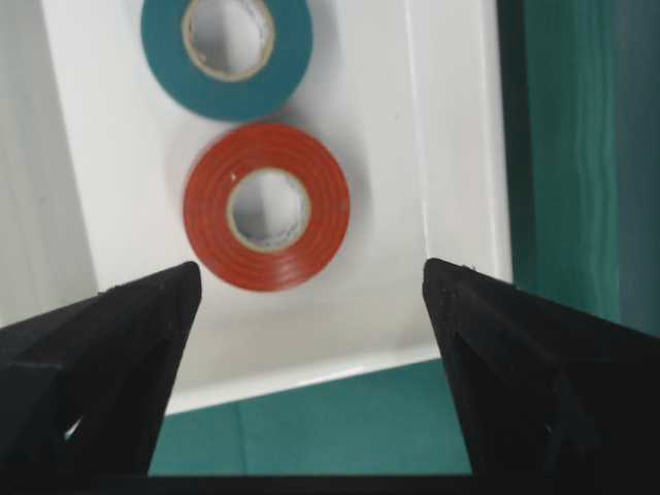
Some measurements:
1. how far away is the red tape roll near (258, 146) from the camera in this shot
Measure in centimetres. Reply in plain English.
The red tape roll near (258, 146) sits 29 centimetres from the camera.
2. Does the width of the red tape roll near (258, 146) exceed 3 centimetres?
Yes
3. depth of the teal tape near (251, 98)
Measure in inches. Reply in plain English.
The distance between the lens and the teal tape near (251, 98) is 11 inches.
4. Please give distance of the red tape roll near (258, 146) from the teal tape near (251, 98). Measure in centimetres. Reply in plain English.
The real-world distance between the red tape roll near (258, 146) and the teal tape near (251, 98) is approximately 2 centimetres.
